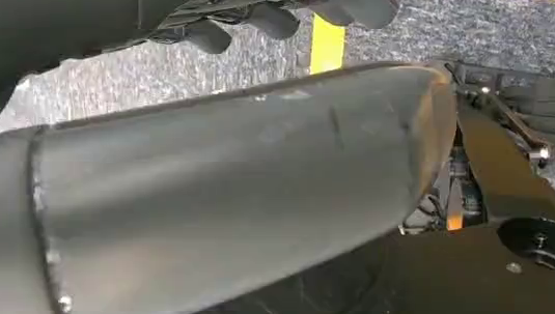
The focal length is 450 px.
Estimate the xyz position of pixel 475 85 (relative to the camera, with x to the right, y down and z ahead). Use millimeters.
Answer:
(245, -89, 542)

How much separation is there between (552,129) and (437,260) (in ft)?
1.32

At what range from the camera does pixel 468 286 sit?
0.18m

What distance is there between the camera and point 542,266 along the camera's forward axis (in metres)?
0.20

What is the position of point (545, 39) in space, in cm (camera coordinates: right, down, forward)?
(30.6, -13.4, 49.4)

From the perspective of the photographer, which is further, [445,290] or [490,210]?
[490,210]

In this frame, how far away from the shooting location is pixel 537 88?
50.8cm

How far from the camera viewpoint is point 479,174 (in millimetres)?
300

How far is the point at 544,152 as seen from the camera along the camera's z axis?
0.34 metres

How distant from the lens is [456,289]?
18.4 centimetres

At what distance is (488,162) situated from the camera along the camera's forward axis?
31.8 cm

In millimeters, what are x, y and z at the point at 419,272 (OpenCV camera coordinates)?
(60, 49, 191)

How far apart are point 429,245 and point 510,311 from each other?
0.04m

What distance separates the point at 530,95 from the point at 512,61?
0.150 feet

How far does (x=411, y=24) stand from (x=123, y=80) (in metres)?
0.71

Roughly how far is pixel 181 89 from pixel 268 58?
0.25m

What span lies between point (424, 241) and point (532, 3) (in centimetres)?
41.8

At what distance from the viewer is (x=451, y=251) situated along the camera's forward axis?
0.677 ft

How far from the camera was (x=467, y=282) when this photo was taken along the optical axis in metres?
0.19
